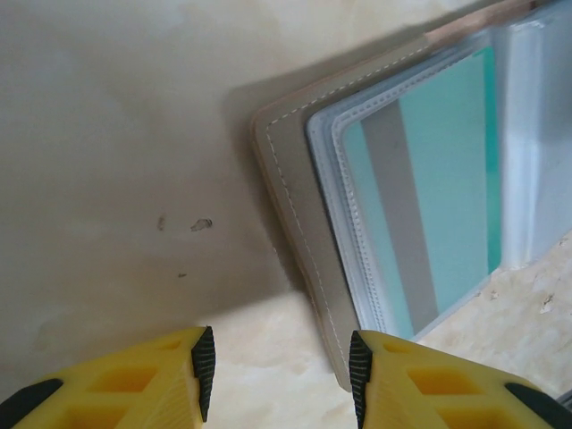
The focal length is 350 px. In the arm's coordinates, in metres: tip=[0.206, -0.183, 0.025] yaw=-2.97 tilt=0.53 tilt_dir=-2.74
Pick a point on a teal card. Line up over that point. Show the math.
Teal card: at (447, 179)
Going straight down, the gripper lands at: (260, 318)
Error right in the picture: about 0.058 m
Error up in the picture: about 0.039 m
Picture right, in the arm's axes = (cos(yaw), sin(yaw)) = (cos(-2.97), sin(-2.97)) = (-0.985, -0.171)
Picture up, in the arm's axes = (-sin(yaw), cos(yaw)) = (0.171, -0.985)
Move = error right * picture right + error up * picture up = 0.058 * (-0.985, -0.171) + 0.039 * (0.171, -0.985) = (-0.050, -0.048) m
New position = tip + move = (0.206, -0.183) + (-0.050, -0.048) = (0.156, -0.231) m
Distance to move = sqrt((-0.050)^2 + (-0.048)^2) = 0.069 m
Already lined up (within 0.02 m)? 0.069 >= 0.02, so no
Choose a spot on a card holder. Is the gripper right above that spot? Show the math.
Card holder: at (286, 206)
Going straight down, the gripper lands at: (260, 318)
Error right in the picture: about 0.005 m
Error up in the picture: about 0.036 m
Picture right, in the arm's axes = (cos(yaw), sin(yaw)) = (cos(-2.97), sin(-2.97)) = (-0.985, -0.171)
Picture up, in the arm's axes = (-sin(yaw), cos(yaw)) = (0.171, -0.985)
Move = error right * picture right + error up * picture up = 0.005 * (-0.985, -0.171) + 0.036 * (0.171, -0.985) = (0.001, -0.036) m
New position = tip + move = (0.206, -0.183) + (0.001, -0.036) = (0.207, -0.219) m
Distance to move = sqrt(0.001^2 + (-0.036)^2) = 0.036 m
Lined up (within 0.02 m)? 0.036 >= 0.02, so no
